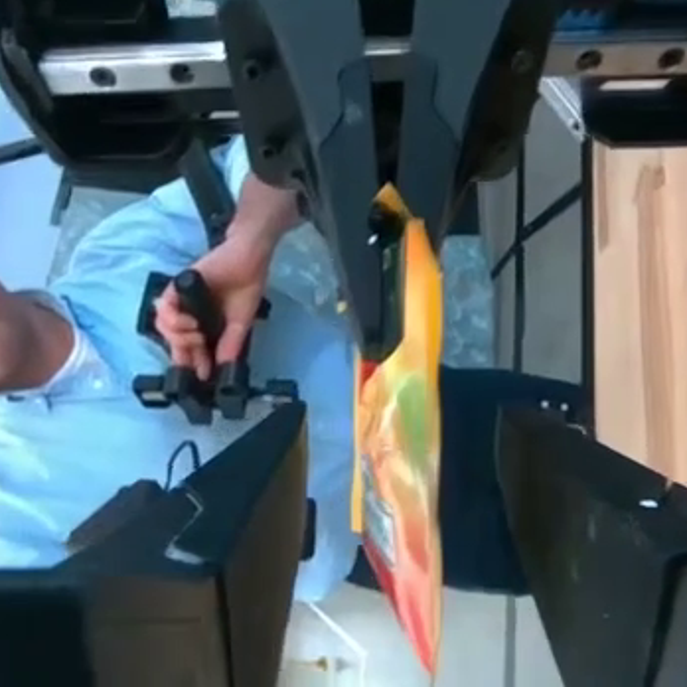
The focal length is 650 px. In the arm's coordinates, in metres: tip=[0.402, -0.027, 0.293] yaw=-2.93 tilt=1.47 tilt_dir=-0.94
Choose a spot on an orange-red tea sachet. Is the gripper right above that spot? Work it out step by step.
Orange-red tea sachet: at (397, 441)
Spot straight below the gripper: (416, 441)
Offset right in the image ≈ 0.004 m
Offset up in the image ≈ -0.004 m
Image right, in the arm's axes = (cos(yaw), sin(yaw)) = (cos(-2.93), sin(-2.93)) = (-0.978, -0.210)
Image up, in the arm's axes = (-sin(yaw), cos(yaw)) = (0.210, -0.978)
Move = offset right × image right + offset up × image up = 0.004 × (-0.978, -0.210) + (-0.004) × (0.210, -0.978) = (-0.005, 0.003) m
Goal = tip + move = (0.402, -0.027) + (-0.005, 0.003) = (0.397, -0.024) m
Distance to move = √((-0.005)² + 0.003²) = 0.006 m
Lined up (within 0.02 m)? 0.006 < 0.02, so yes
